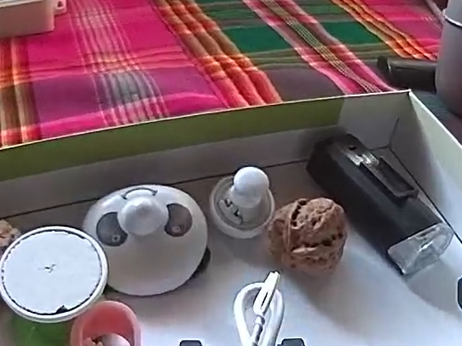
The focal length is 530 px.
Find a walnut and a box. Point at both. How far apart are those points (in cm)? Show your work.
Walnut: pixel (308, 233), depth ≈ 18.1 cm
Box: pixel (393, 344), depth ≈ 18.2 cm
Offset in the image plane ≈ 5.2 cm
Depth offset = 18.2 - 18.1 = 0.1 cm
Straight-line distance = sqrt(offset in the image plane^2 + depth offset^2) = sqrt(5.2^2 + 0.1^2) = 5.2 cm
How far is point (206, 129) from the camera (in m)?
0.207
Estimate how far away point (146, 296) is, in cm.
18.4
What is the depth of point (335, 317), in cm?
18.7
